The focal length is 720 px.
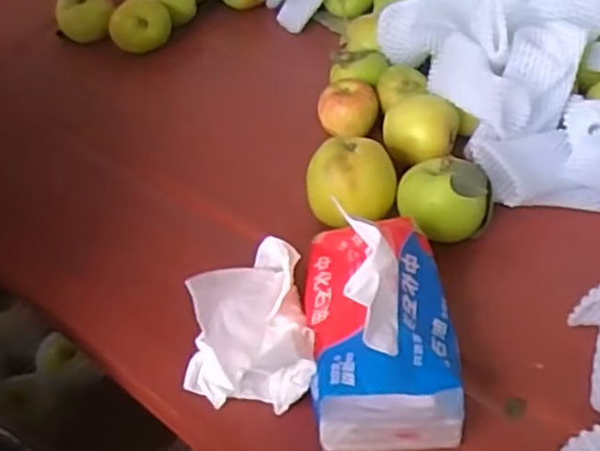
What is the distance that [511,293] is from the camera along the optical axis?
0.538m

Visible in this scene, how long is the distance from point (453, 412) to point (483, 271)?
0.506 ft

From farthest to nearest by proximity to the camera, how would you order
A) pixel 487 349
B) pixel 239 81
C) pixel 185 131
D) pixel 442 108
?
pixel 239 81 → pixel 185 131 → pixel 442 108 → pixel 487 349

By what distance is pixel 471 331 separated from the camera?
1.668 feet

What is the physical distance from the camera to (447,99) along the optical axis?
2.043ft

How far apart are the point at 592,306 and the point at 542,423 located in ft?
0.281

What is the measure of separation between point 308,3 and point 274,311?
47.3cm

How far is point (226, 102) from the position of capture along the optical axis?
77.3cm

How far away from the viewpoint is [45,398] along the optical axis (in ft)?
2.603

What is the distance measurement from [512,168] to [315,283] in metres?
0.180

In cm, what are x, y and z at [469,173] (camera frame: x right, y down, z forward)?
(13.1, -4.0, 55.1)

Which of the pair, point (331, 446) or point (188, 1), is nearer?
point (331, 446)

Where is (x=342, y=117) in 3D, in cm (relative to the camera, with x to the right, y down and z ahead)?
(3.9, -10.0, 66.5)

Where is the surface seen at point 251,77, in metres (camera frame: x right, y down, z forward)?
(-0.055, -0.168, 0.816)

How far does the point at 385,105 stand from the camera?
2.207ft

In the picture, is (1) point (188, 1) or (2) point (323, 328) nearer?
(2) point (323, 328)

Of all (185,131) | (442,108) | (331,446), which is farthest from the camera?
(185,131)

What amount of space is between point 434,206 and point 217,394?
211 millimetres

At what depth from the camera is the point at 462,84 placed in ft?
2.021

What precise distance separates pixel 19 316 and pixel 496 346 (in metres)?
0.593

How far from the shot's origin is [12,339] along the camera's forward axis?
86.6cm

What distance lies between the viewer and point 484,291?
1.769 feet

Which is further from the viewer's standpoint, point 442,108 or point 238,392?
point 442,108
